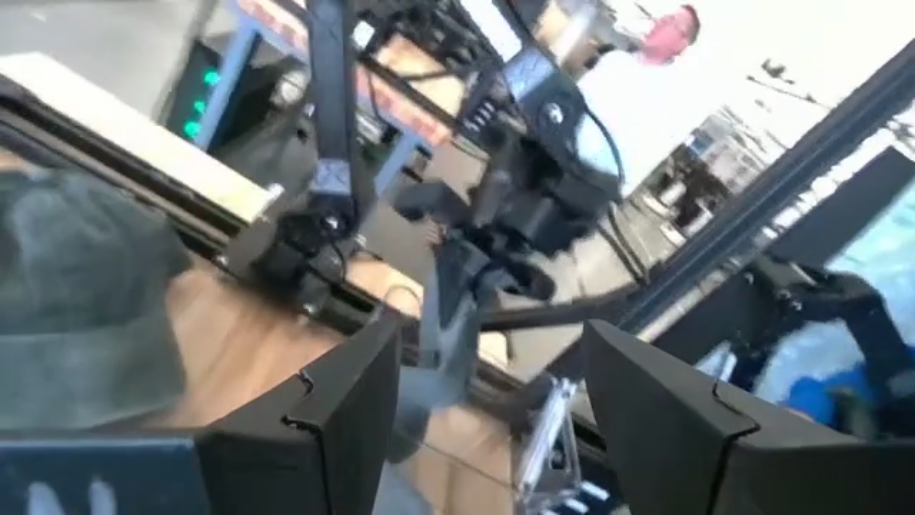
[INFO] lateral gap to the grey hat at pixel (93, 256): 29.8 centimeters to the left
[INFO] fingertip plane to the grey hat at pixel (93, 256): 23.9 centimeters
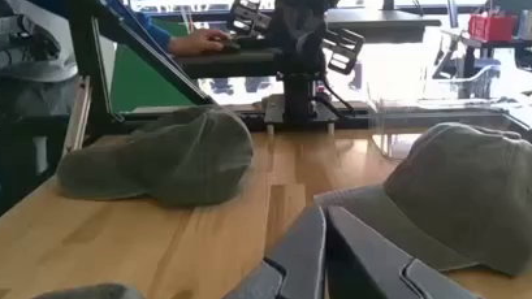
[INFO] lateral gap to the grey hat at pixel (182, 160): 14.1 centimeters to the left
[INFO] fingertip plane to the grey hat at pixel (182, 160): 37.7 centimeters
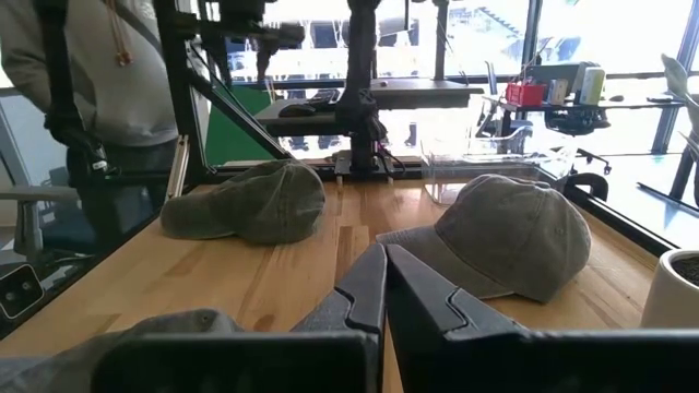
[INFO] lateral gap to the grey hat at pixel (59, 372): 20.4 centimeters to the left
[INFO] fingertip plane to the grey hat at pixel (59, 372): 7.6 centimeters
